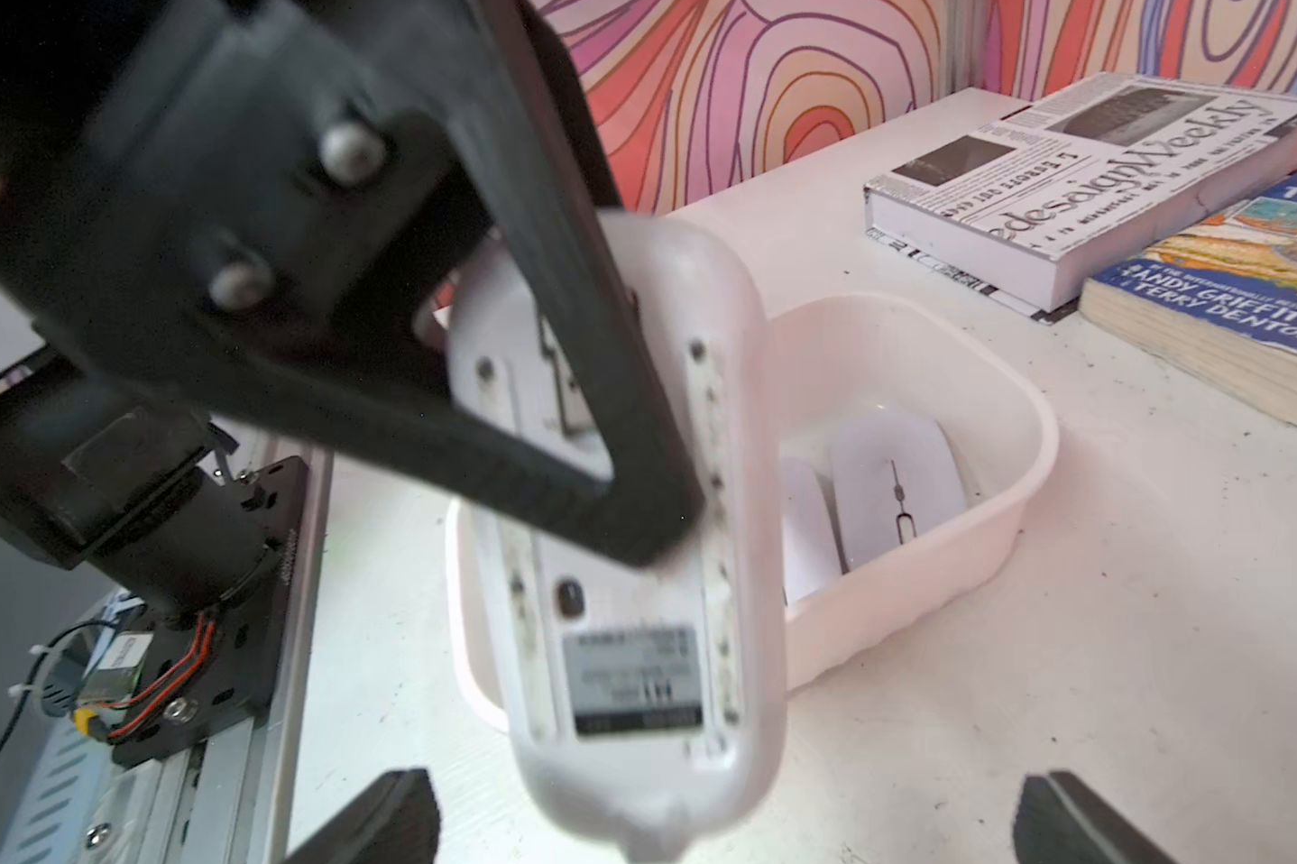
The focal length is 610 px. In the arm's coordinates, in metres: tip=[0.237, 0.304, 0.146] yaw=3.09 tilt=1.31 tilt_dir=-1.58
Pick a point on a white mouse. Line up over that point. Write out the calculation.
White mouse: pixel (896, 473)
Going straight down, the gripper lands at: (750, 831)
Offset right in the image ≈ 0.056 m
Offset up in the image ≈ 0.171 m
Image right, in the arm's axes = (cos(yaw), sin(yaw)) = (cos(3.09), sin(3.09)) = (-0.999, 0.052)
Image up, in the arm's axes = (-sin(yaw), cos(yaw)) = (-0.052, -0.999)
Move = offset right × image right + offset up × image up = 0.056 × (-0.999, 0.052) + 0.171 × (-0.052, -0.999) = (-0.065, -0.168) m
Target = tip + move = (0.237, 0.304) + (-0.065, -0.168) = (0.172, 0.136) m
Distance to move = √((-0.065)² + (-0.168)²) = 0.180 m
Lined up already (within 0.02 m)? 0.180 ≥ 0.02, so no
